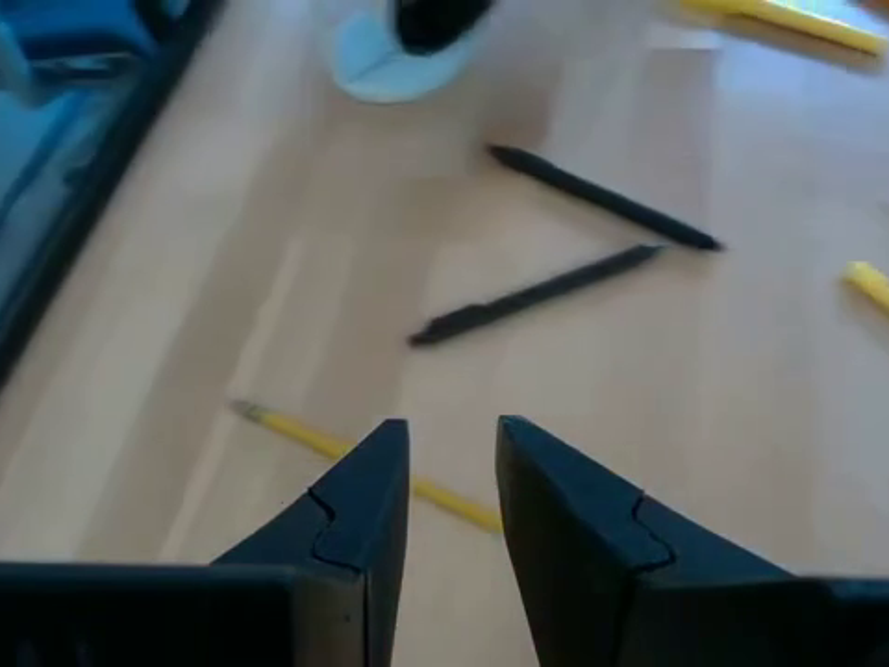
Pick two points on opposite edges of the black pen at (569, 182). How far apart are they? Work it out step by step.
Actual size ≈ 14.5 cm
Edge pixels: (489, 147), (717, 249)
Size in the image = √((717 - 489)² + (249 - 147)²) = 250 px
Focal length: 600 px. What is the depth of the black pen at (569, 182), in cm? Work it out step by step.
Depth = focal length × actual size / size in the image = 600 × 14.5 / 250 = 34.8 cm
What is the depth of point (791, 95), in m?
0.35
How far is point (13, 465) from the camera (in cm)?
33.9
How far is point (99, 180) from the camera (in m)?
0.43
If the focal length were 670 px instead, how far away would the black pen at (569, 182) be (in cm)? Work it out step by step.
Depth = focal length × actual size / size in the image = 670 × 14.5 / 250 = 38.9 cm
